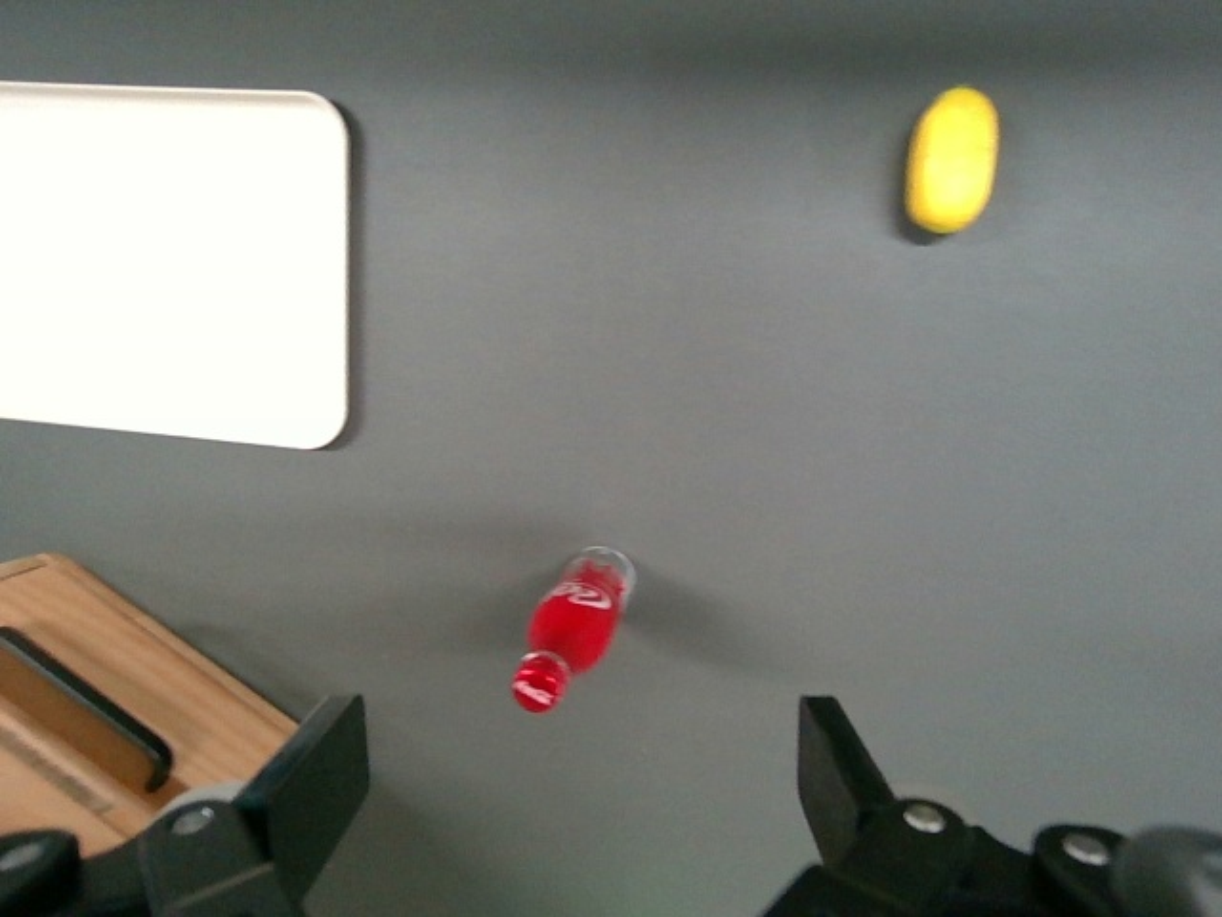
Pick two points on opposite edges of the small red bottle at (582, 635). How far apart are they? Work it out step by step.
Physical span ≈ 5.2 cm
Edges: (535, 612), (609, 649)
Span in the image = √((609 - 535)² + (649 - 612)²) = 83 px
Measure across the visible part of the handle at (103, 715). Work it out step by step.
Physical span ≈ 15.9 cm
Edges: (12, 628), (167, 777)
Span in the image = √((167 - 12)² + (777 - 628)²) = 215 px
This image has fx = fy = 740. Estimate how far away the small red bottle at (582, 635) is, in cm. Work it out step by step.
Depth = focal length × physical span / span in the image = 740 × 5.2 / 83 = 46.4 cm
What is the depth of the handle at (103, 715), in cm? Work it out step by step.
Depth = focal length × physical span / span in the image = 740 × 15.9 / 215 = 54.7 cm
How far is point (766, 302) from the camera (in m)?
0.528
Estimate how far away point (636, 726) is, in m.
0.604
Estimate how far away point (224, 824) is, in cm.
10.0
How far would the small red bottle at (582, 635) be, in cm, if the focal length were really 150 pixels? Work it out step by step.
Depth = focal length × physical span / span in the image = 150 × 5.2 / 83 = 9.4 cm
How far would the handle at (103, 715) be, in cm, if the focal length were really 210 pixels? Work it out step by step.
Depth = focal length × physical span / span in the image = 210 × 15.9 / 215 = 15.5 cm
